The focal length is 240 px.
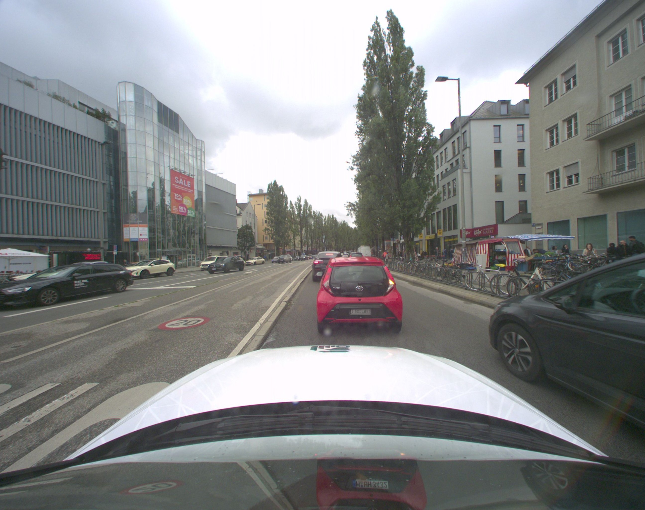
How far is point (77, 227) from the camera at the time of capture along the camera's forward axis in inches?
1192

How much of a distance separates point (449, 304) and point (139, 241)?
1536 inches

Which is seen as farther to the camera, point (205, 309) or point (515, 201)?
point (515, 201)

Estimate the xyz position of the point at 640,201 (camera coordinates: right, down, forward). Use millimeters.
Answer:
(20215, -3329, 15578)

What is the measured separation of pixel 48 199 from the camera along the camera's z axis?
27.8 m

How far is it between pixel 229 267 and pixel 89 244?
77.6 ft

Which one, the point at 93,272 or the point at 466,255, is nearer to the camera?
the point at 93,272

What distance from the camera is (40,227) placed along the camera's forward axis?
1062 inches

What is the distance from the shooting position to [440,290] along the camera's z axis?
942 centimetres

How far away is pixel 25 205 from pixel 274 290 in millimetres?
35122

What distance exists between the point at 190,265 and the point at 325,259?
36600 mm

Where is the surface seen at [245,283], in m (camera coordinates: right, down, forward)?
(-4.15, 1.48, 12.30)

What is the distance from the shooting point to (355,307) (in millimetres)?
4370

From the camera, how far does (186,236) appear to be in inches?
1579

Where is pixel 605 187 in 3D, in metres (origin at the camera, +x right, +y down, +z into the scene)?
(19.10, -4.46, 16.54)

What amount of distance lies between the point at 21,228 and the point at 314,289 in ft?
117

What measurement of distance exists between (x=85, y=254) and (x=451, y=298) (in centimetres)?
3671

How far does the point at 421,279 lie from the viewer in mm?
12140

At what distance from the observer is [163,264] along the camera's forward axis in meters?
22.5

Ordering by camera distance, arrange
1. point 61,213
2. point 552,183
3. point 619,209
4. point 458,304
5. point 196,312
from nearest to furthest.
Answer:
point 196,312 → point 458,304 → point 619,209 → point 552,183 → point 61,213

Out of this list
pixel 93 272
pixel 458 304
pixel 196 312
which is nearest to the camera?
pixel 196 312

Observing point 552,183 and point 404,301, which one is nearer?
point 404,301

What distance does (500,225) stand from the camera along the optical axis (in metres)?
28.1
